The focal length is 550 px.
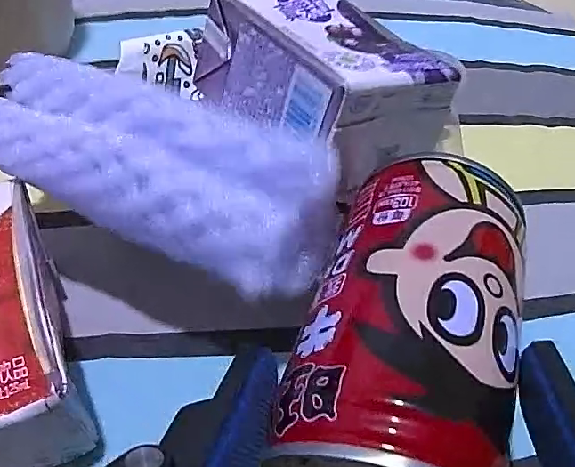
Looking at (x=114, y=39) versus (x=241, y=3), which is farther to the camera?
(x=114, y=39)

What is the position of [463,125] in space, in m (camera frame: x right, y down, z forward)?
(0.077, -0.048, 0.230)

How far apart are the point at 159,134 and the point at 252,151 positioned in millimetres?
24

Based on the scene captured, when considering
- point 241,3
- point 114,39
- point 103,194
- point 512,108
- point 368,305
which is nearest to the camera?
point 368,305

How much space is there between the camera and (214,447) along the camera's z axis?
86 millimetres

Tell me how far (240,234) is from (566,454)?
80 millimetres

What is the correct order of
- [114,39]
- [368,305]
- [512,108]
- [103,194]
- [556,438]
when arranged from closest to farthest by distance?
[556,438]
[368,305]
[103,194]
[512,108]
[114,39]

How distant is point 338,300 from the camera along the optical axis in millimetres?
113

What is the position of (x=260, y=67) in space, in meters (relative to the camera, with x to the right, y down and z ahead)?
(-0.009, -0.047, 0.151)

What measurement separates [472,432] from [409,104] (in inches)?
3.54

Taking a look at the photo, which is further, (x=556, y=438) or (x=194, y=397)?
(x=194, y=397)

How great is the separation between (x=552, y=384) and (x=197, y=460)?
6.5 centimetres

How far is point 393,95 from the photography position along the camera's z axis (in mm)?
139

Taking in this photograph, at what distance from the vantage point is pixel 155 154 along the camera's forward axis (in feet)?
0.417

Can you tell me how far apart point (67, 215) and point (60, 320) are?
1.71 inches

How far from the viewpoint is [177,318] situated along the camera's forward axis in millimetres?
158

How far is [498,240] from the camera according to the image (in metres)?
0.120

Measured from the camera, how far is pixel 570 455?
2.94 inches

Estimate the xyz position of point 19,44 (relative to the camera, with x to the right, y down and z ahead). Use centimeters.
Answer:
(-12.7, -8.2, 22.0)

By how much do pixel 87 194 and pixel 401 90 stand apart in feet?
0.280

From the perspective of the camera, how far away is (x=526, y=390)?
103 mm

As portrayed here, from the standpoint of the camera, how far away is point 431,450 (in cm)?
8.7

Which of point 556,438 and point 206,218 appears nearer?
point 556,438
